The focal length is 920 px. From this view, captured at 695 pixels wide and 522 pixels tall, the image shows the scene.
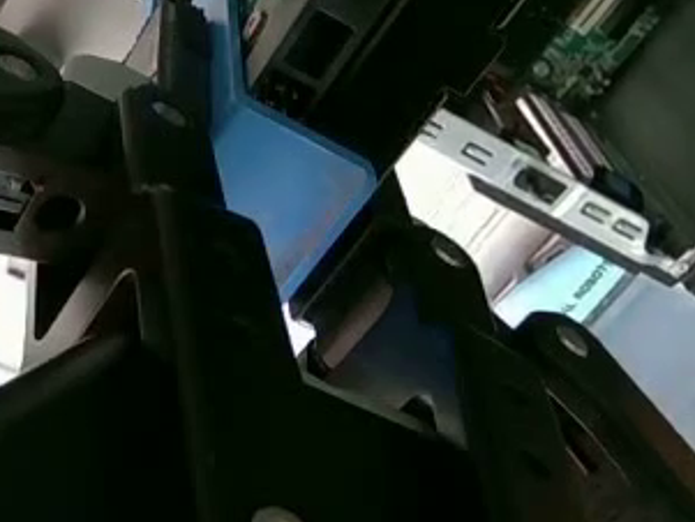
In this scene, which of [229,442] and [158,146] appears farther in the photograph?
[158,146]

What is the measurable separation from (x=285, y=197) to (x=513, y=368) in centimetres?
4.3

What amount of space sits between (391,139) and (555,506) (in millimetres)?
65

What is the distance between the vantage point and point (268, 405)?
8.0cm

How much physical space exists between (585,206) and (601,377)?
23.4cm

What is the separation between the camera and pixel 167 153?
11.0 centimetres

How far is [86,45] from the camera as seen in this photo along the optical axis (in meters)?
0.457

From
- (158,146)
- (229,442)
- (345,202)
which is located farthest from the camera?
(345,202)

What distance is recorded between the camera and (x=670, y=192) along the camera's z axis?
410 millimetres

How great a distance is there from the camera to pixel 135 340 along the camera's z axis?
0.087m

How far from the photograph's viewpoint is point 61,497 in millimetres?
69

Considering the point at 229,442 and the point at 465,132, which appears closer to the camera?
the point at 229,442

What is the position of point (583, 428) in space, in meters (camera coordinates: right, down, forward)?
(0.028, 0.020, 0.120)

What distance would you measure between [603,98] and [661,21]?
0.153 ft

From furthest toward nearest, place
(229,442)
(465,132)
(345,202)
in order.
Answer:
(465,132) > (345,202) > (229,442)

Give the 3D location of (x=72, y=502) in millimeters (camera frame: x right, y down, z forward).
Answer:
(-21, 19, 70)

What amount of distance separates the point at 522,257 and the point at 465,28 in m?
0.457

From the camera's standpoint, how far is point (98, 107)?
0.117m

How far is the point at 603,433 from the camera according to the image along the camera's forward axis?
4.67 inches

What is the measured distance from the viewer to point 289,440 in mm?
78

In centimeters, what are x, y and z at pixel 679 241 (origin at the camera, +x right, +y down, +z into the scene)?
(12.8, -0.9, 38.4)

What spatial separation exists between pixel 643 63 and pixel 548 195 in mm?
173
